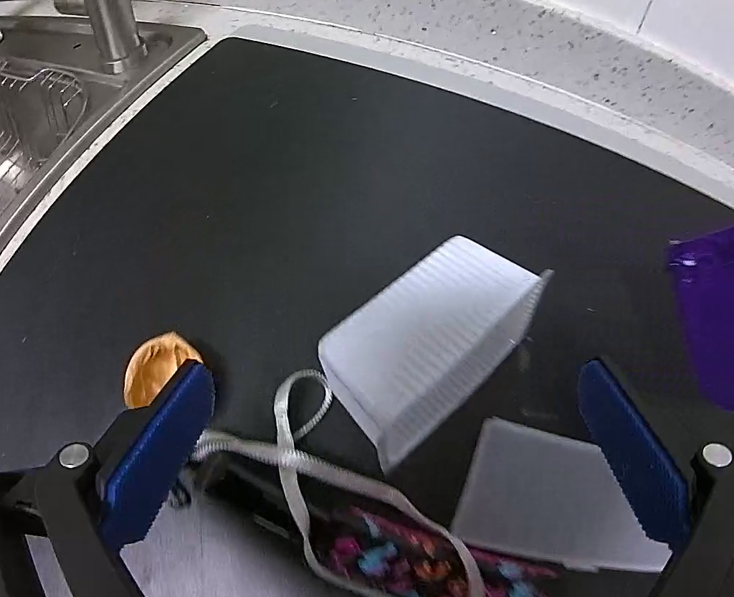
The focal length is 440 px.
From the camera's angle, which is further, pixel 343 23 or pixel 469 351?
pixel 343 23

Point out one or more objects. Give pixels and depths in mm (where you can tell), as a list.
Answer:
- flat white lid (543, 492): 146 mm
- orange-brown nut shell (155, 366): 154 mm
- dark mat (320, 176): 217 mm
- white ribbed box (434, 335): 130 mm
- colourful packet (429, 564): 119 mm
- white string (299, 463)

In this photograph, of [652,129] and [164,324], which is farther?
[652,129]

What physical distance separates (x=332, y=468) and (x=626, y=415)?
93 mm

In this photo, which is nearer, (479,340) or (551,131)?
(479,340)

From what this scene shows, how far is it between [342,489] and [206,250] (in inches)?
4.70

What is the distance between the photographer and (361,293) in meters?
0.188

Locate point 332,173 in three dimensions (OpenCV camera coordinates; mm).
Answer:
(-18, -63, 218)

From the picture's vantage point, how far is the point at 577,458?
150 millimetres

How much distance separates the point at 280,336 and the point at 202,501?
74 millimetres

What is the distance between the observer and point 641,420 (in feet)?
0.255

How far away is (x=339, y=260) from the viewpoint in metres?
0.194

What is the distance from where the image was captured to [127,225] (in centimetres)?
19.7

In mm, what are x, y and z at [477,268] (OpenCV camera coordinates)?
(36, -9, 142)

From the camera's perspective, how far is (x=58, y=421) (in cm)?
14.9

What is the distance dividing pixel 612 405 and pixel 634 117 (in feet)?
0.880

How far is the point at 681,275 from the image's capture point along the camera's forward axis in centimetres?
13.8

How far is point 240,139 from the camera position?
22.7 centimetres
